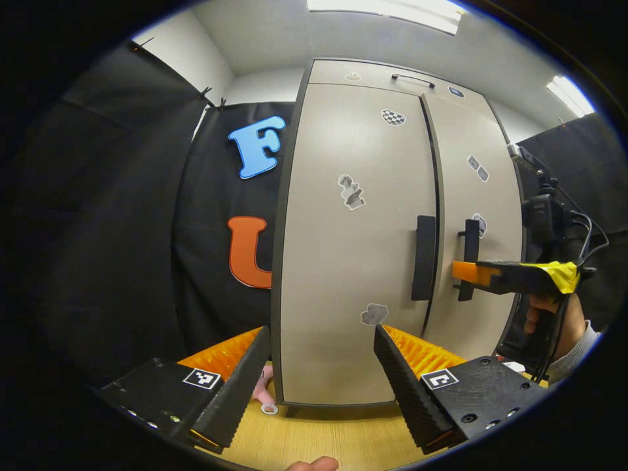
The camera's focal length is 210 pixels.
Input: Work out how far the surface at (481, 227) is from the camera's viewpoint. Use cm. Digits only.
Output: 16.3
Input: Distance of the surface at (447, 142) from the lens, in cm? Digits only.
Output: 17.3
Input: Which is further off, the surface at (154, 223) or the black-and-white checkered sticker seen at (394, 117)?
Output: surface at (154, 223)
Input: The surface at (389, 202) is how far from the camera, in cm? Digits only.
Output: 17.3
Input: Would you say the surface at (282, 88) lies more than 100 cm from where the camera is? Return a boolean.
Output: false
